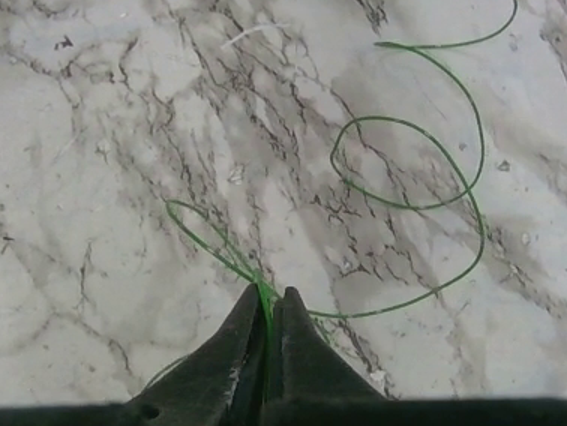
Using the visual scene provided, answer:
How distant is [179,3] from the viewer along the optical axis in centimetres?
32.7

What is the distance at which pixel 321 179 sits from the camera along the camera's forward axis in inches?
12.13

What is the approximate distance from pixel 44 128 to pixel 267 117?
0.373 ft

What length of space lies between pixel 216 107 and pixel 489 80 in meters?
0.156

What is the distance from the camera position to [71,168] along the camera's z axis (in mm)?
297

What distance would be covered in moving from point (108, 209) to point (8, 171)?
0.053 m

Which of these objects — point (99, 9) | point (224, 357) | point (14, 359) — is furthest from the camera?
point (99, 9)

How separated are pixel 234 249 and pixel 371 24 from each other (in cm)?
15.2

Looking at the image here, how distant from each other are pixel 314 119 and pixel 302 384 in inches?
9.64

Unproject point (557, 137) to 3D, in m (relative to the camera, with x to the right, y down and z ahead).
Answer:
(0.155, -0.043, 0.328)

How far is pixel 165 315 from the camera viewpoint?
28.3 centimetres

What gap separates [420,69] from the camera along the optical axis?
33.1cm

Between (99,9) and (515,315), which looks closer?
(515,315)

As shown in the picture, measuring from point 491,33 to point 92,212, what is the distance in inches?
9.65

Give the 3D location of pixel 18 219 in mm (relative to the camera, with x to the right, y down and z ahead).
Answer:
(-128, 3, 288)

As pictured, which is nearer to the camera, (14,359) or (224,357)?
(224,357)

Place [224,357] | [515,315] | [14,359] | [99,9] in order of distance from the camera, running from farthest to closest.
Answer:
1. [99,9]
2. [515,315]
3. [14,359]
4. [224,357]

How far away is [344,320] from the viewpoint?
0.951 ft

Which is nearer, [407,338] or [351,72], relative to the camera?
[407,338]

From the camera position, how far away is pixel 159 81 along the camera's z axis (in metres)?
0.314

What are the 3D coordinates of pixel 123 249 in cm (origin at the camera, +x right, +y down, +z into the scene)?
(-7.8, 1.8, 28.9)

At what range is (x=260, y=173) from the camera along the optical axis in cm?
30.6

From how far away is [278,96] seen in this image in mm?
318
